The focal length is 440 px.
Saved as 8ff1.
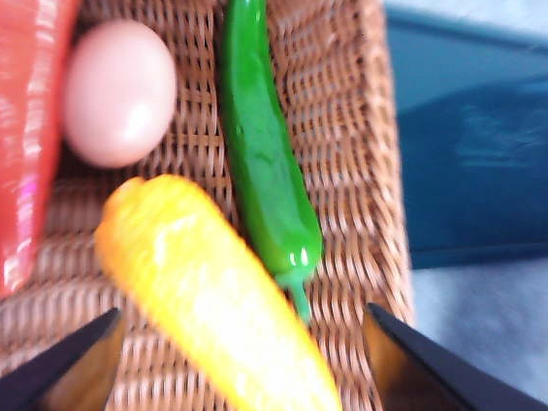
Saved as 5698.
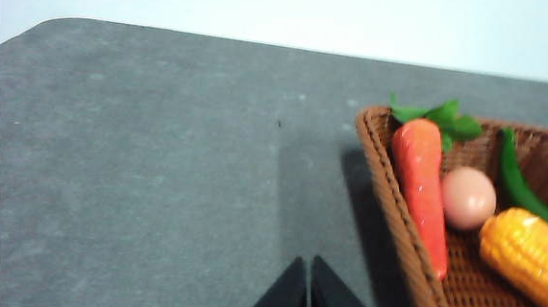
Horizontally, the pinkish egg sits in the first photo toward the left.
